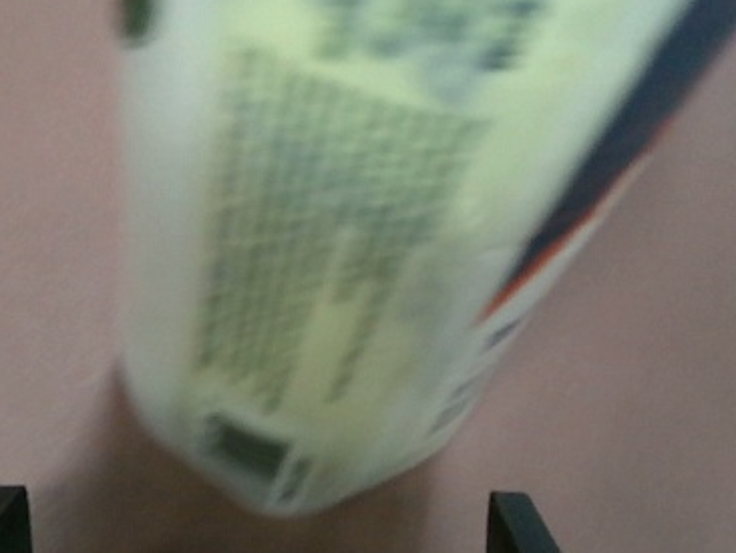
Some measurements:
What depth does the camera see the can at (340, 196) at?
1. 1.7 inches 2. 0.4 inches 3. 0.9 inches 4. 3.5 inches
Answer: 4
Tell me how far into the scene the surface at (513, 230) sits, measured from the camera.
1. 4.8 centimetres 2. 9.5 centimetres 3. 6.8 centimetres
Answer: 2
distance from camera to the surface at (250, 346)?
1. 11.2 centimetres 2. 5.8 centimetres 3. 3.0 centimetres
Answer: 1
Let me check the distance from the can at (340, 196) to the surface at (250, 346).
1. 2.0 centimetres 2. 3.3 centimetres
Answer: 2
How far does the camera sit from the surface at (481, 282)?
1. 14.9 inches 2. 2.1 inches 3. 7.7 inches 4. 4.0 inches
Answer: 4
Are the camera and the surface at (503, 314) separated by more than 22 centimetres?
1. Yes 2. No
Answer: 2
